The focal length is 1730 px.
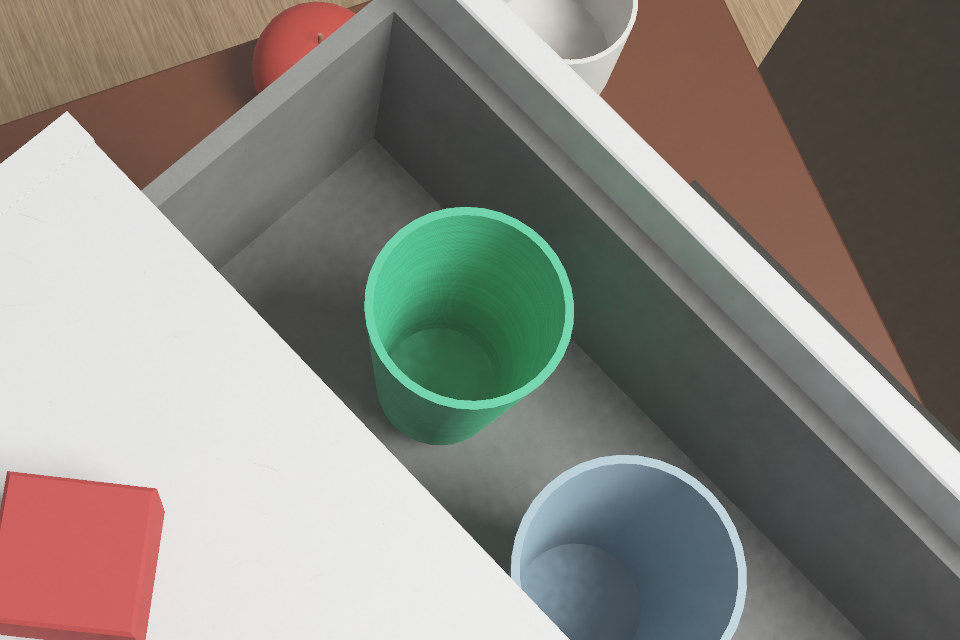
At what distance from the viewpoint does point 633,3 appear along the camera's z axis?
1.054m

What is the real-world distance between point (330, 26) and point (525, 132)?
46.0cm

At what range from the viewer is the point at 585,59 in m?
1.040

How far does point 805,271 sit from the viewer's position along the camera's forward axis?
1.110m

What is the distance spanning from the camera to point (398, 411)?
64.8cm

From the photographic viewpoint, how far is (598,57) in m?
1.042

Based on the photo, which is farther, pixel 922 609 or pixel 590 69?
pixel 590 69

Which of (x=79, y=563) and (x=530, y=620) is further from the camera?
(x=530, y=620)

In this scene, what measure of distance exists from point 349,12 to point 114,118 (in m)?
0.164

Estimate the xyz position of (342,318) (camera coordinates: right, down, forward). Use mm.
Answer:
(-56, -1, 703)

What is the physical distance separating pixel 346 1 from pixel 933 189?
0.863 meters

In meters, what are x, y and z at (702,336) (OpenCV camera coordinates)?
(0.078, 0.006, 0.603)

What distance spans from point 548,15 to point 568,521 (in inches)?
21.92

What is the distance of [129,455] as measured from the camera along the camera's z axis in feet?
1.687

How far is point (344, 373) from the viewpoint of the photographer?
69.6 centimetres

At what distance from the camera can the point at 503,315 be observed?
664mm

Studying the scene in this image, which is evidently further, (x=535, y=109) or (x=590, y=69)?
(x=590, y=69)
